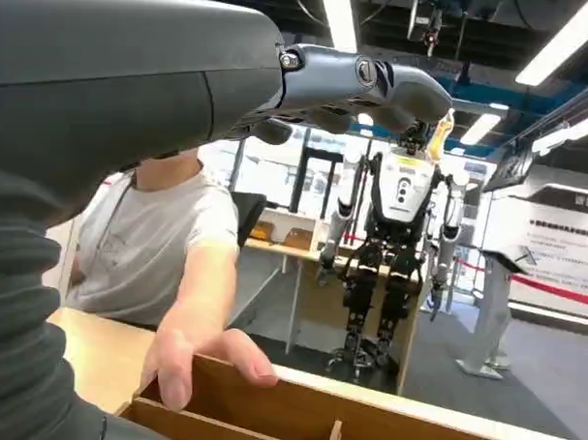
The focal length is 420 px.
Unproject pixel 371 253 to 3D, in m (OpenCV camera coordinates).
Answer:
(0.393, 0.170, 2.102)

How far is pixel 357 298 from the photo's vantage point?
2119 millimetres

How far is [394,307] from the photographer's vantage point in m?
2.086

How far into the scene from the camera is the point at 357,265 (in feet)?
6.913

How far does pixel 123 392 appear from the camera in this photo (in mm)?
454

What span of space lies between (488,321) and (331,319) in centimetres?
124.1

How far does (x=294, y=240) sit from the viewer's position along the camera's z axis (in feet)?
9.545

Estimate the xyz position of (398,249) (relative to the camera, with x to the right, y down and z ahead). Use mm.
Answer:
(523, 149, 2069)

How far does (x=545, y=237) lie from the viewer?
5.587 metres

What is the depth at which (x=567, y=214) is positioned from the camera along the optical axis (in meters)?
5.535

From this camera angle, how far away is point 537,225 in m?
5.622

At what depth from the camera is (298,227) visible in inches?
114.82

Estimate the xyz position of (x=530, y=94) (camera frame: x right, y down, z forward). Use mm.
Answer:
(2250, -1201, 3816)
